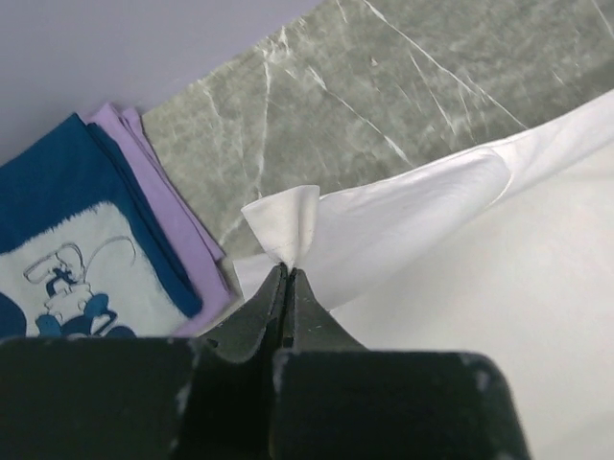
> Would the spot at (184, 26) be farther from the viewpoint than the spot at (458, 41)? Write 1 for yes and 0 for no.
0
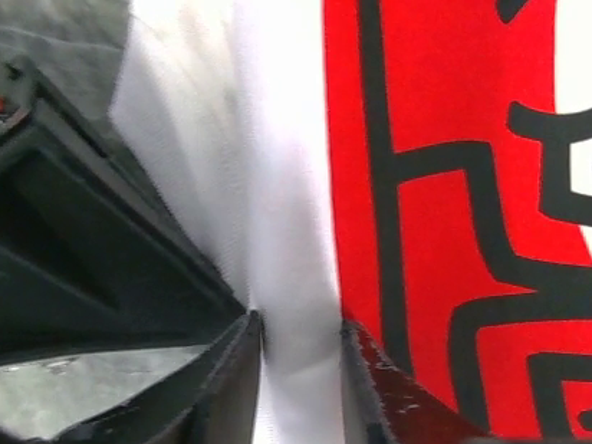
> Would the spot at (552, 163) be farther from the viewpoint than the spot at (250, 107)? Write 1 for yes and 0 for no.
0
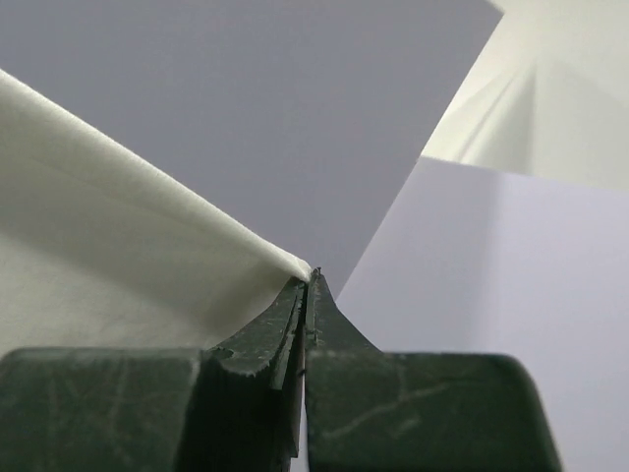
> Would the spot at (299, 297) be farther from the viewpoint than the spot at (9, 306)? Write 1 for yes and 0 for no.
0
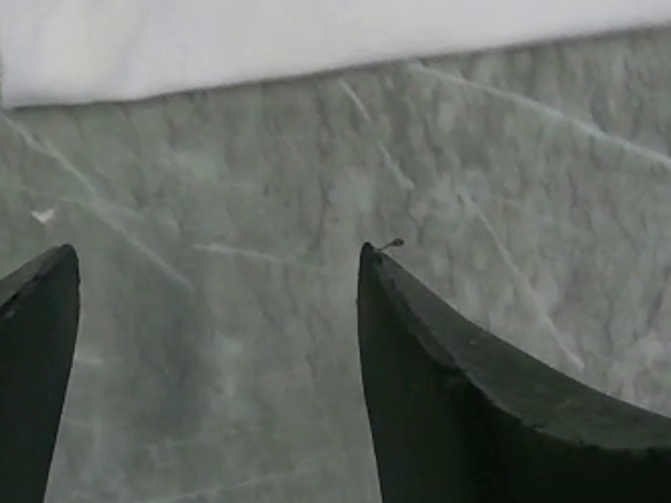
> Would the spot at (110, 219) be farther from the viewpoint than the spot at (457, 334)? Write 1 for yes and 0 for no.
1
